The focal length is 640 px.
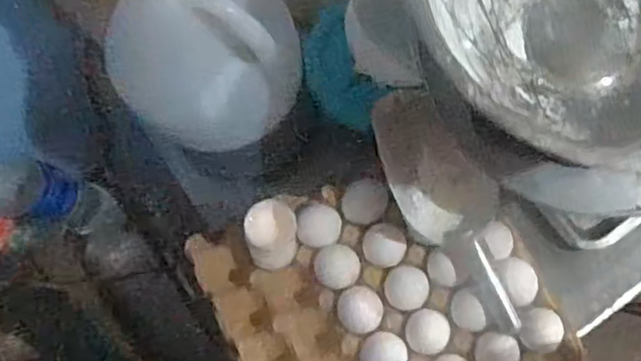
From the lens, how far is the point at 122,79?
1.887 feet

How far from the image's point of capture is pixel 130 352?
1062mm

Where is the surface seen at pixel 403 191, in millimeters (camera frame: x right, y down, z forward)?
(78, 10, 581)

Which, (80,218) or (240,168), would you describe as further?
(80,218)

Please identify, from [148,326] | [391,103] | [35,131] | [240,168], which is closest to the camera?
[391,103]

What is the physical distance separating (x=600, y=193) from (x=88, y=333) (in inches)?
30.64

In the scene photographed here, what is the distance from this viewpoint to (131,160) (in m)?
1.054

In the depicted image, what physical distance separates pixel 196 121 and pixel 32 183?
19.51 inches

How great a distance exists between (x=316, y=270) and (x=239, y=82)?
0.191 metres

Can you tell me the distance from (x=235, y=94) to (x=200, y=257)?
0.595 ft

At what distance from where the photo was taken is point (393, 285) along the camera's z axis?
24.36 inches

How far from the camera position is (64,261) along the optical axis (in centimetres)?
102.8

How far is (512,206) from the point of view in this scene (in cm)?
62.1

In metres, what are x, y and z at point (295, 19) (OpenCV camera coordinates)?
(-0.019, -0.154, 0.639)

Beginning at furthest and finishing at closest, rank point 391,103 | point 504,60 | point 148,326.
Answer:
point 148,326, point 391,103, point 504,60

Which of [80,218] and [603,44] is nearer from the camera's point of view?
[603,44]

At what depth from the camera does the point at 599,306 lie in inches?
24.49

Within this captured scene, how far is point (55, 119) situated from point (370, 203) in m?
0.534

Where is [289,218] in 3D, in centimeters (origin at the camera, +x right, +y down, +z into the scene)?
(-2.5, 3.7, 62.4)

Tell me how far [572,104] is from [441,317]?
0.755 feet

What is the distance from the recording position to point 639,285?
63.4 centimetres

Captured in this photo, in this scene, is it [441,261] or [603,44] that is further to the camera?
[441,261]

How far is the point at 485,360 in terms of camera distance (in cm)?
58.3
